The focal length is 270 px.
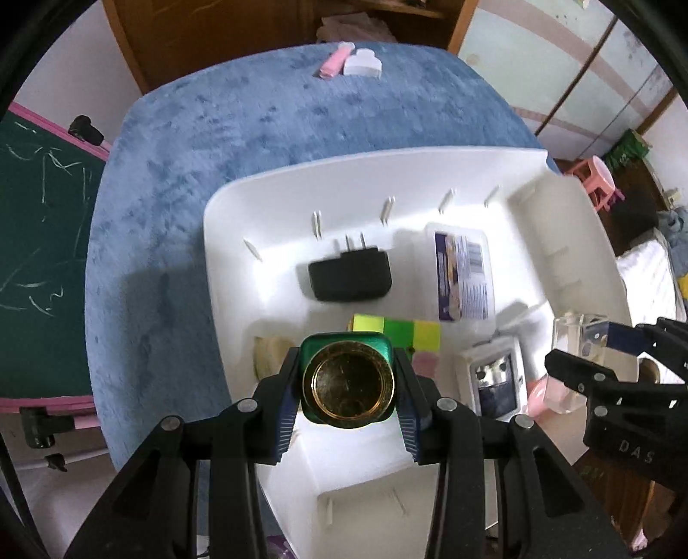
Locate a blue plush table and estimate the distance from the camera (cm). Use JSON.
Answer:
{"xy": [171, 180], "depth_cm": 22.8}

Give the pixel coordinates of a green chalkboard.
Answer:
(38, 206)

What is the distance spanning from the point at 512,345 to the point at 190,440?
208mm

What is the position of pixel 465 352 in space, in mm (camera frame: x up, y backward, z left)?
(-53, -175, -89)

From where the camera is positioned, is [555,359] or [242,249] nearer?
[555,359]

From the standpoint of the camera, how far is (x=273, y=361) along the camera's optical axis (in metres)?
0.144

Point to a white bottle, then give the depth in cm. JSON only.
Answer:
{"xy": [364, 66], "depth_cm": 28.3}

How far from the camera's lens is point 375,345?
0.096 m

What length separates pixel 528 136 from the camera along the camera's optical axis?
29.2 centimetres

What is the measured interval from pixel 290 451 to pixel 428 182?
8.41 inches

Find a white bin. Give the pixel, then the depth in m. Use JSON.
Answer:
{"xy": [223, 240], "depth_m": 0.144}

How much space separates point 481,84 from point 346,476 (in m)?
0.575

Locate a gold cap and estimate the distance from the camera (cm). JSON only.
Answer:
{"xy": [347, 383], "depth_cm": 8.6}

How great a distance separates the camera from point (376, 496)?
0.153 m

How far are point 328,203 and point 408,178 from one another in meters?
0.059

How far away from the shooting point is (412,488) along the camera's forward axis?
0.503 ft

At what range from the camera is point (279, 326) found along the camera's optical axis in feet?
0.629

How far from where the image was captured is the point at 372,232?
0.219 m

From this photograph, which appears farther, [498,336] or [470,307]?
[498,336]

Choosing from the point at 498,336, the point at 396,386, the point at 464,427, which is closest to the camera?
the point at 464,427

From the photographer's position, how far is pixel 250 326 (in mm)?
158

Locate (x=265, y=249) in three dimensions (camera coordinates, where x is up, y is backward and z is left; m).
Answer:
(0.024, -0.204, 0.062)
